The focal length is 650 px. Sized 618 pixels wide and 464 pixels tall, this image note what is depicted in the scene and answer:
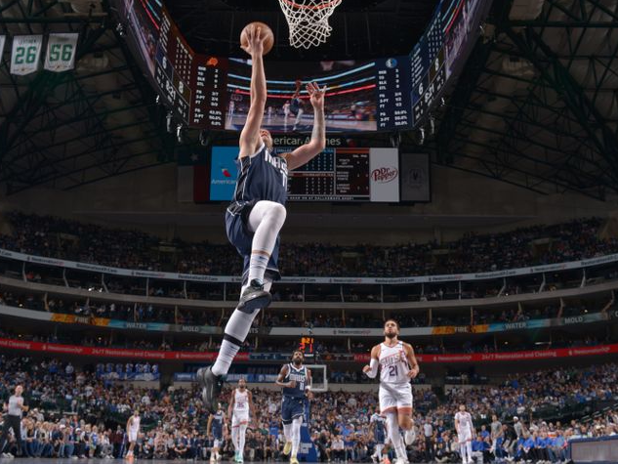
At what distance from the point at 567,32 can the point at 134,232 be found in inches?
1305

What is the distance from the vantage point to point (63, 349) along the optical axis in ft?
133

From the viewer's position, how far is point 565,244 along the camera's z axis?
45.6 m

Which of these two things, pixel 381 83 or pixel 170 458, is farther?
pixel 381 83

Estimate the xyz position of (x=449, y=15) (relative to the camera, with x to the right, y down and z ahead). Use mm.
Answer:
(5855, -9030, 27234)

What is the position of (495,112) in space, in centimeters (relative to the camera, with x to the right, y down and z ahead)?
(1045, -668, 3674)

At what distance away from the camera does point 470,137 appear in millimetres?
42993

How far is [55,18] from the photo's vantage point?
26357 mm

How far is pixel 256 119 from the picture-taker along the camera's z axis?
5.86m

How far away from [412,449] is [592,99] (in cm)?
2034

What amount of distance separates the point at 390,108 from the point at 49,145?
22.3 m

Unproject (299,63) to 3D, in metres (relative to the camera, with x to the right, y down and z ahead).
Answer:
(-0.55, -9.44, 36.41)

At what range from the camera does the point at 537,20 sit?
28140 mm

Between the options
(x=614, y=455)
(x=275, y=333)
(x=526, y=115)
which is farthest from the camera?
(x=275, y=333)

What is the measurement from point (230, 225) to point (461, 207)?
144 ft

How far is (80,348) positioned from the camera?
135 ft

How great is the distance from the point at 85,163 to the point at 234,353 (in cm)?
4360

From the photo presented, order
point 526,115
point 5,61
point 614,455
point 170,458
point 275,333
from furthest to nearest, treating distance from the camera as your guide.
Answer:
point 275,333 > point 526,115 > point 5,61 > point 170,458 > point 614,455

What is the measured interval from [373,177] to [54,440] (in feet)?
67.5

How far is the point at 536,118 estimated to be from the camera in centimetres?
3850

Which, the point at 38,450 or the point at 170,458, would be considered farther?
the point at 170,458

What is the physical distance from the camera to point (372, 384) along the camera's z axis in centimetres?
4291

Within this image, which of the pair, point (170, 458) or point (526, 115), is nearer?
point (170, 458)
